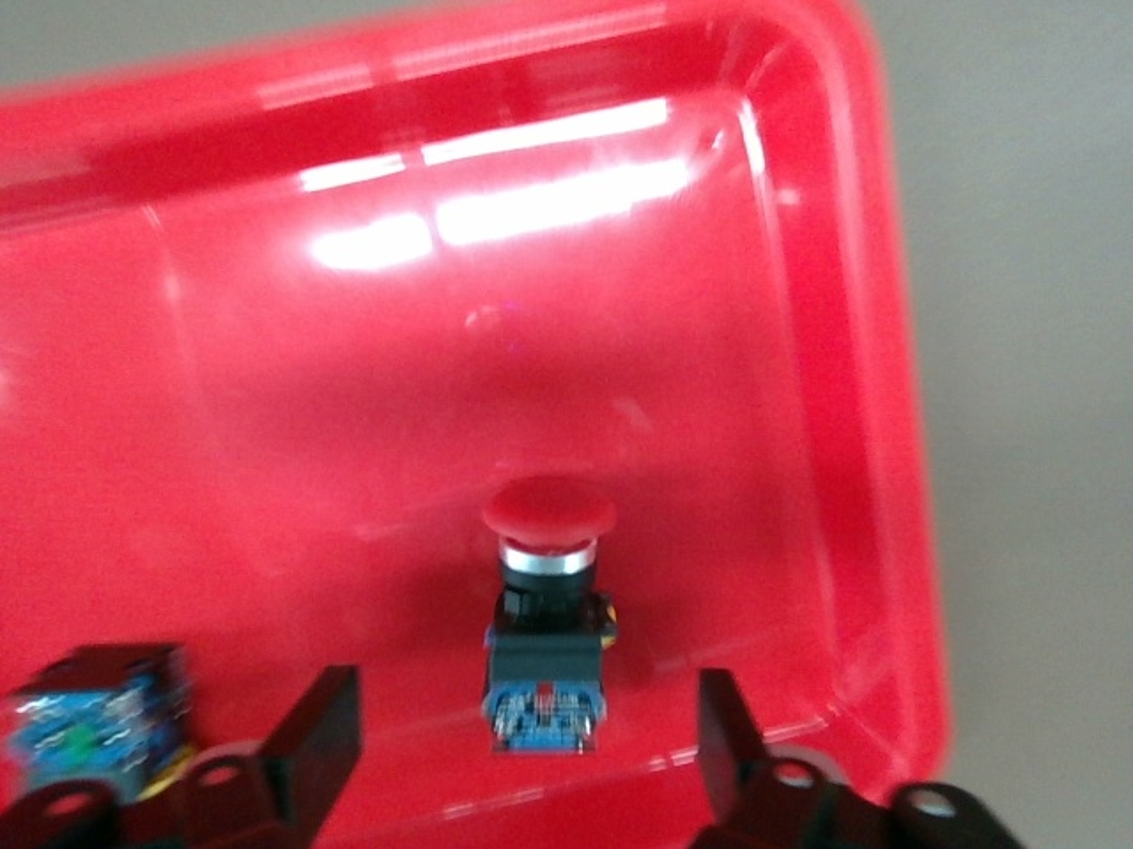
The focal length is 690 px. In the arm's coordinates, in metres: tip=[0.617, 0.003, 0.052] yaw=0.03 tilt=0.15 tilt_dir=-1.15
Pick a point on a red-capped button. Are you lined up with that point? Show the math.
Red-capped button: pixel (553, 513)
Going straight down, the gripper lands at: (529, 627)
Error right in the image ≈ 0.008 m
Error up in the image ≈ 0.028 m
Image right, in the arm's axes = (cos(yaw), sin(yaw)) = (cos(0.03), sin(0.03)) = (1.000, 0.030)
Image up, in the arm's axes = (-sin(yaw), cos(yaw)) = (-0.030, 1.000)
Move = error right · image right + error up · image up = 0.008 · (1.000, 0.030) + 0.028 · (-0.030, 1.000) = (0.007, 0.028) m
Goal = tip + move = (0.617, 0.003) + (0.007, 0.028) = (0.624, 0.031) m
Length of the move = √(0.007² + 0.028²) = 0.029 m
Lined up (within 0.02 m)? 0.029 ≥ 0.02, so no
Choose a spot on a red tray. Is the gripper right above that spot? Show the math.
Red tray: pixel (340, 282)
Going straight down, the gripper lands at: (529, 627)
Error right in the image ≈ -0.052 m
Error up in the image ≈ 0.097 m
Image right, in the arm's axes = (cos(yaw), sin(yaw)) = (cos(0.03), sin(0.03)) = (1.000, 0.030)
Image up, in the arm's axes = (-sin(yaw), cos(yaw)) = (-0.030, 1.000)
Move = error right · image right + error up · image up = -0.052 · (1.000, 0.030) + 0.097 · (-0.030, 1.000) = (-0.055, 0.095) m
Goal = tip + move = (0.617, 0.003) + (-0.055, 0.095) = (0.562, 0.098) m
Length of the move = √((-0.055)² + 0.095²) = 0.110 m
Lined up (within 0.02 m)? 0.110 ≥ 0.02, so no
